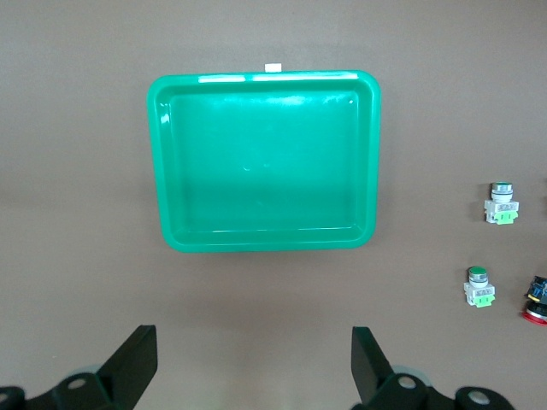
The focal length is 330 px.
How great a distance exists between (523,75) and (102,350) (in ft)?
2.73

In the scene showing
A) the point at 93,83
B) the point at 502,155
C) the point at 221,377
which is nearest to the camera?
the point at 93,83

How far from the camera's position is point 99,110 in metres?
0.49

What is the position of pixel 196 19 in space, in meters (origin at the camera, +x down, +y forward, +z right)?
(-0.268, 0.465, -0.113)

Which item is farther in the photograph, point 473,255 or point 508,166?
point 473,255

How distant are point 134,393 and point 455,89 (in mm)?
548

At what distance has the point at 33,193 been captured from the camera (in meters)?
0.53

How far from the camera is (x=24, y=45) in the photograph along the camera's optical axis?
471 millimetres

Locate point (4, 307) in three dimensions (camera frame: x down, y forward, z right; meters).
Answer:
(0.172, 0.576, -0.476)

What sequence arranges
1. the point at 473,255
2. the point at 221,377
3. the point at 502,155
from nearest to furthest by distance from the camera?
the point at 502,155
the point at 473,255
the point at 221,377

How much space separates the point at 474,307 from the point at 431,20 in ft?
1.57

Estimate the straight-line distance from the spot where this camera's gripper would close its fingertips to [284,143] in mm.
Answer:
382

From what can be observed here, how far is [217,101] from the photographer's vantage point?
0.49m

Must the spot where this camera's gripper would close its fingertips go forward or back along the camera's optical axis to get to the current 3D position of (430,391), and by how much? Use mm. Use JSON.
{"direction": "back", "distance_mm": 63}

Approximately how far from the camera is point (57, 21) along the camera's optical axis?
46.4 cm

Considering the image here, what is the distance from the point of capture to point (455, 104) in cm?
49.7

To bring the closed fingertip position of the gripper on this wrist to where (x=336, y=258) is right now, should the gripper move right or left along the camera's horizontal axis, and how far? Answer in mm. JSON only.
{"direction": "right", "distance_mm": 112}

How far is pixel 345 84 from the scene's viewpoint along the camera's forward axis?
471mm

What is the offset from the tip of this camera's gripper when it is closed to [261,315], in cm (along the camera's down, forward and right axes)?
(12.7, 42.1, -1.6)

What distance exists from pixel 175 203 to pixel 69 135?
0.19 metres

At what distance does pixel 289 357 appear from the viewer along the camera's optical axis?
23.94 inches

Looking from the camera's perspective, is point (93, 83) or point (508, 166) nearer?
point (93, 83)

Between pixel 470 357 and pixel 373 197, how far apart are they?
38.1 centimetres

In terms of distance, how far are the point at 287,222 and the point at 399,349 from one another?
1.060 ft

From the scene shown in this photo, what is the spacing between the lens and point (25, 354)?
0.60 m

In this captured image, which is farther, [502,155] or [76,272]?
[76,272]

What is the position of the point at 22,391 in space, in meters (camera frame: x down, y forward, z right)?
(0.055, 0.100, -0.077)
